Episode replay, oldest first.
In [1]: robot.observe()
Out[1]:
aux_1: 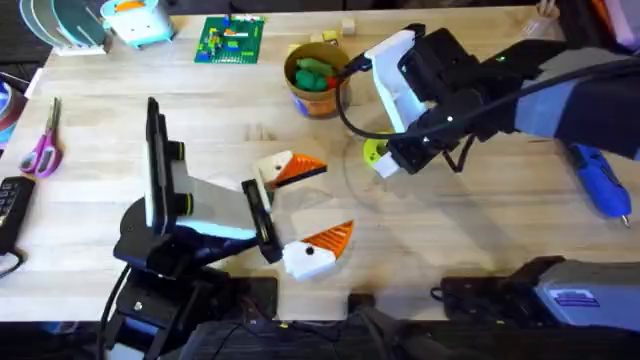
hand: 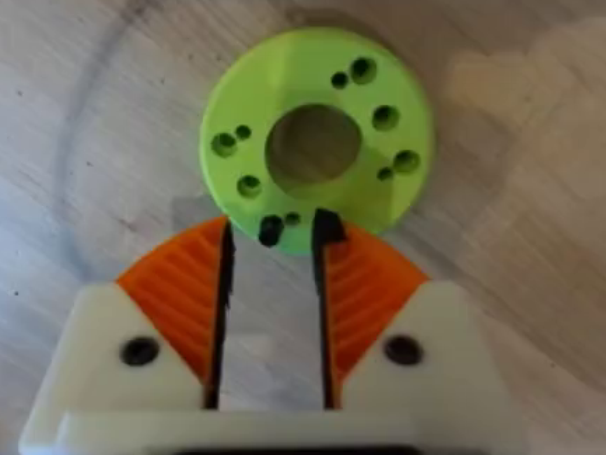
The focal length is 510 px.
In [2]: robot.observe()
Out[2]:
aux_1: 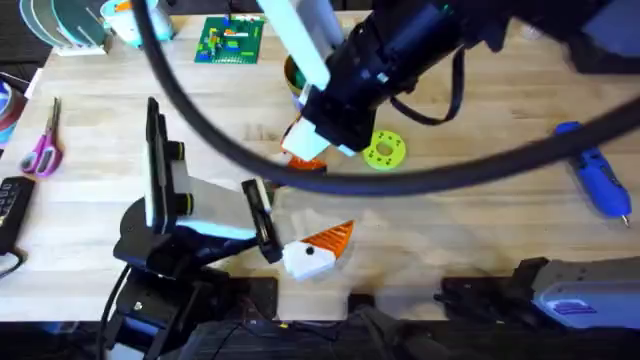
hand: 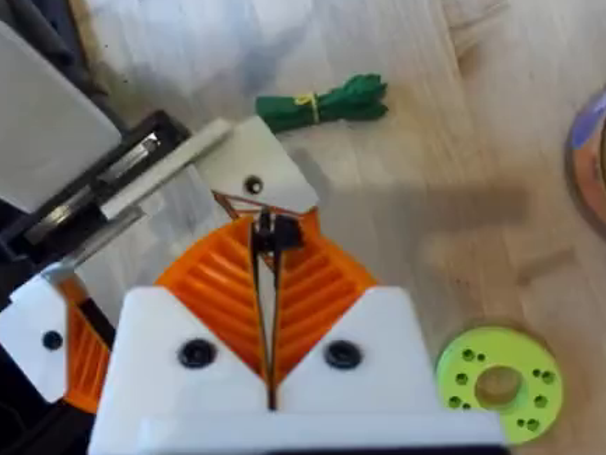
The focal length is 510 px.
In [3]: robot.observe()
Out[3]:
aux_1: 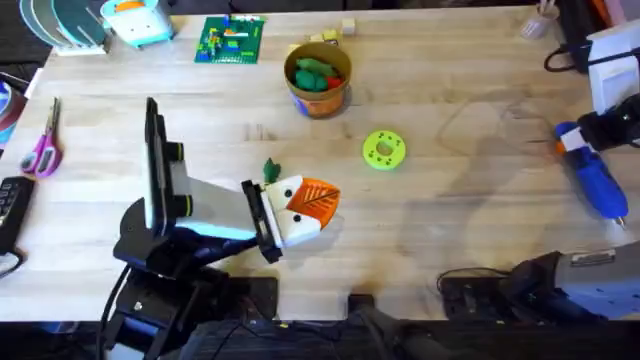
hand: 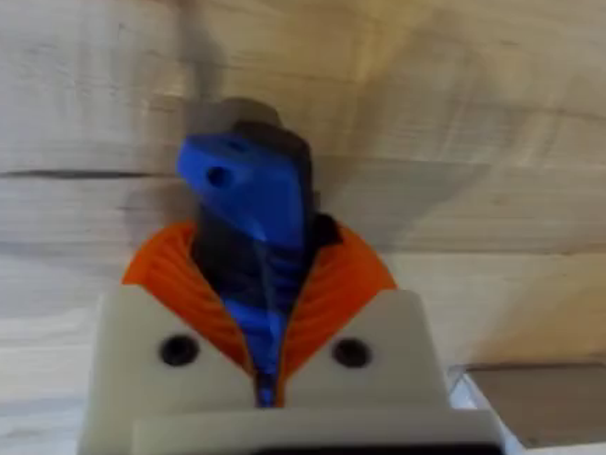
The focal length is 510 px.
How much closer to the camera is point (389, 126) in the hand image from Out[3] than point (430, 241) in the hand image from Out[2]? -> 21.4 centimeters
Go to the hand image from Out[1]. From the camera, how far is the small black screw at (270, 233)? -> 20.6 centimeters
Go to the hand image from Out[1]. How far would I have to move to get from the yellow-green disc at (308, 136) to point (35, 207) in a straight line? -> 12.9 centimeters
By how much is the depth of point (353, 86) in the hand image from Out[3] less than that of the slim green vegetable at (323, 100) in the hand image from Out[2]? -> 21.2 centimeters
